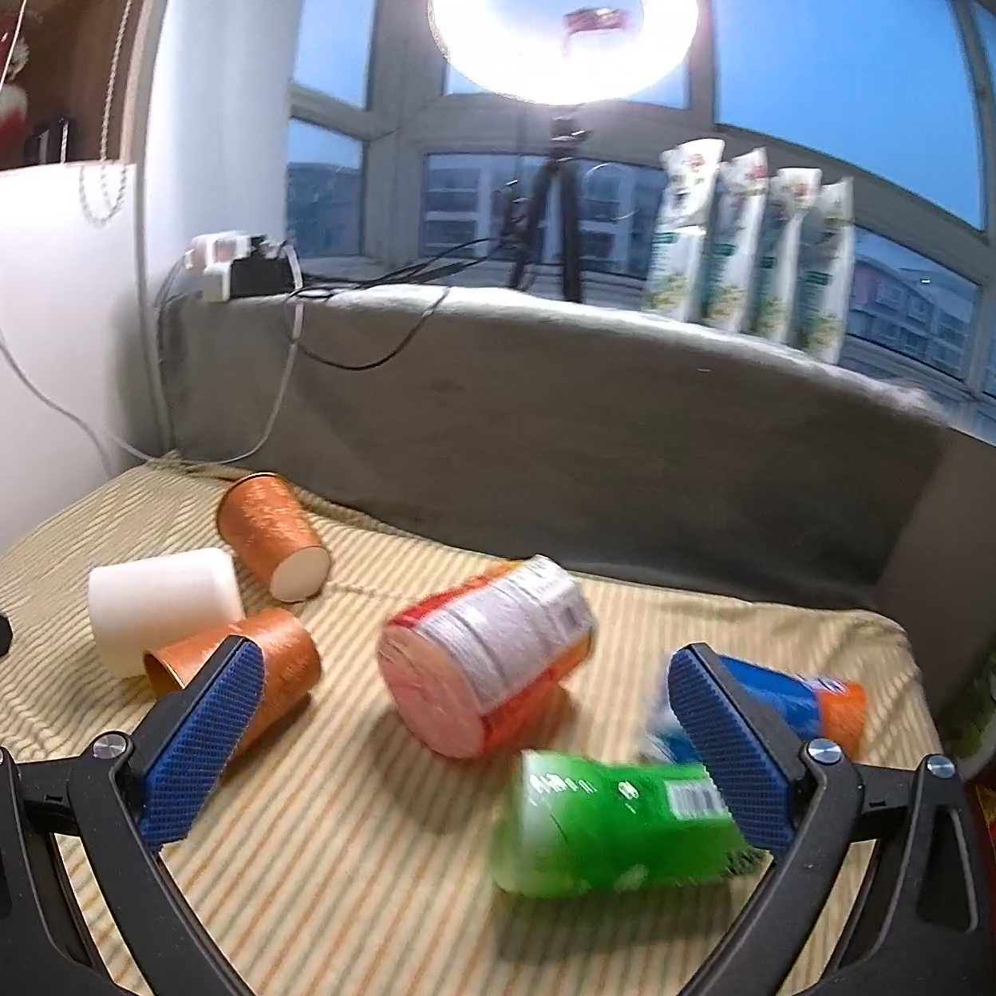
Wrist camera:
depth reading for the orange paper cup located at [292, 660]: 24.0 centimeters.
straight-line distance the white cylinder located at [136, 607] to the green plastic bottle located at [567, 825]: 24.9 centimeters.
